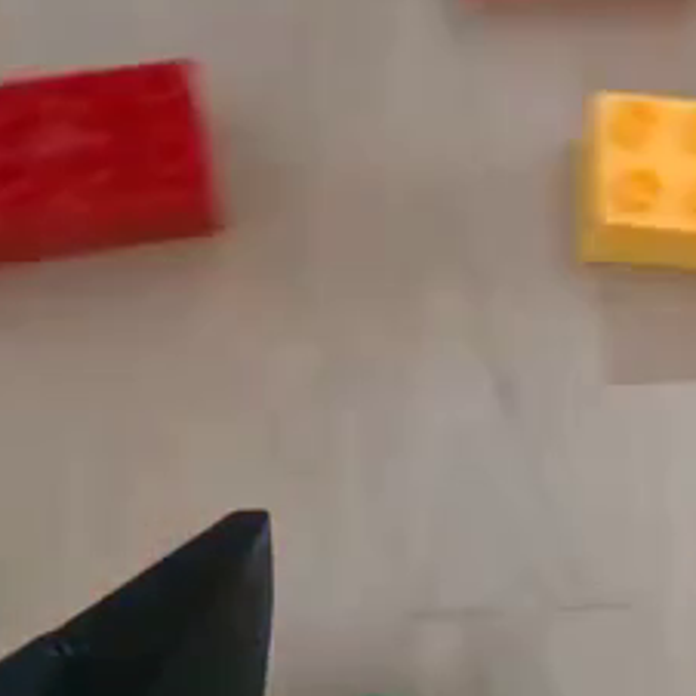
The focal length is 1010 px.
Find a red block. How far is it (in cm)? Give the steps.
Pixel: (53, 167)
Opposite edges: (30, 81), (58, 255)
Apparent size = √((58 - 30)² + (255 - 81)²) = 176 px
True size ≈ 3.4 cm
Distance from the camera = focal length × true size / apparent size = 1010 × 3.4 / 176 = 19.5 cm
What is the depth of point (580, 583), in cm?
19.8
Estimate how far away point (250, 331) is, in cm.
20.8
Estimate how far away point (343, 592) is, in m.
0.193
